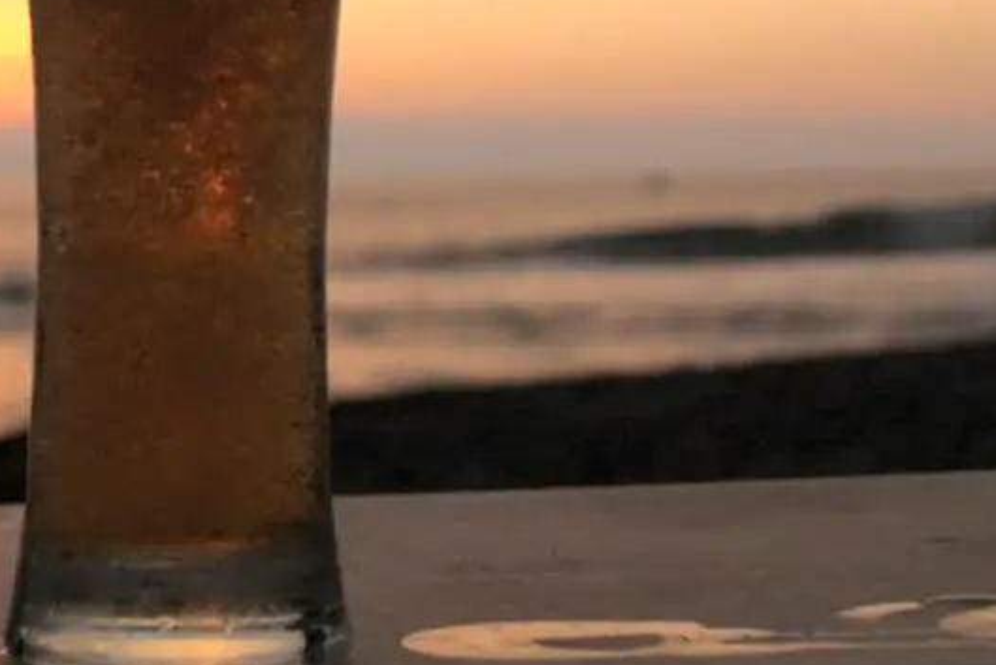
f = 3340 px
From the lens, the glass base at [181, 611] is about 55.6 cm away.
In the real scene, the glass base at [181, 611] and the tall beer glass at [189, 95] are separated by 8.7 cm, point to point.
